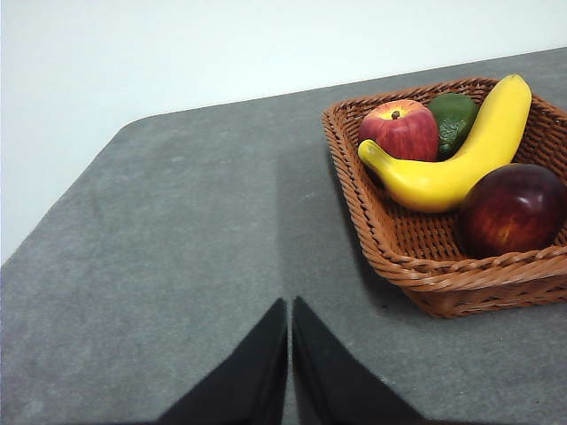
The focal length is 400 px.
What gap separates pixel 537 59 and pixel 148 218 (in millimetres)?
642

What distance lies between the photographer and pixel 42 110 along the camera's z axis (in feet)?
2.26

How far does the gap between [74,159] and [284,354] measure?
2.473ft

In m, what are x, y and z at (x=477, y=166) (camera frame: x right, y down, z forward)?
(0.143, -0.035, 0.307)

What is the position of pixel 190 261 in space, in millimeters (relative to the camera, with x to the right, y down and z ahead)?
(-85, 41, 343)

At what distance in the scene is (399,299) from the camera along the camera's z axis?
273mm

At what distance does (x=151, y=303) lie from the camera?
30.7 centimetres

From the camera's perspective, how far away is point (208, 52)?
2.149 ft

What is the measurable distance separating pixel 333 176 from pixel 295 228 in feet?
0.32

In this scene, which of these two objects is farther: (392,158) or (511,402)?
(392,158)

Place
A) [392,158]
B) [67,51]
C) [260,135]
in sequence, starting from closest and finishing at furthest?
[392,158]
[260,135]
[67,51]

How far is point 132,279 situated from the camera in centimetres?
33.4

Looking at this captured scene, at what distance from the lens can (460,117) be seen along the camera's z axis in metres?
0.37

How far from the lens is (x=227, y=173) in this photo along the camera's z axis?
0.47 meters

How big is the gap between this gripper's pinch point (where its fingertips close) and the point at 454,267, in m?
0.12

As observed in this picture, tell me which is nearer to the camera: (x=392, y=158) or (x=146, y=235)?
(x=392, y=158)

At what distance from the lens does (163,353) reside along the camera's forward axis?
10.44 inches

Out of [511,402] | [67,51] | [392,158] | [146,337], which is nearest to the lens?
[511,402]

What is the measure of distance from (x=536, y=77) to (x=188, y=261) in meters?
0.56

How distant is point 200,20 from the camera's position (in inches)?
24.85

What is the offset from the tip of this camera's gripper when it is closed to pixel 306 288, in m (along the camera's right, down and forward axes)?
(0.011, 0.026, 0.173)

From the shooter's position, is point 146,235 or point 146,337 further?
point 146,235

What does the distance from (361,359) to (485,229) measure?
111 mm

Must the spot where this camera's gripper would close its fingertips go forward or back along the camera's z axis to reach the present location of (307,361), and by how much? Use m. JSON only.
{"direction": "back", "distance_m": 0.035}

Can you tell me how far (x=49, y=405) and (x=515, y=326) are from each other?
28.6cm

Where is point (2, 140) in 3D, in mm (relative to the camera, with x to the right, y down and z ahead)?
(-505, -128, 708)

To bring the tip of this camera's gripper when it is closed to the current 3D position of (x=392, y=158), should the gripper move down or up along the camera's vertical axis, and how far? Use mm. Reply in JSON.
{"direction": "up", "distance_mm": 72}
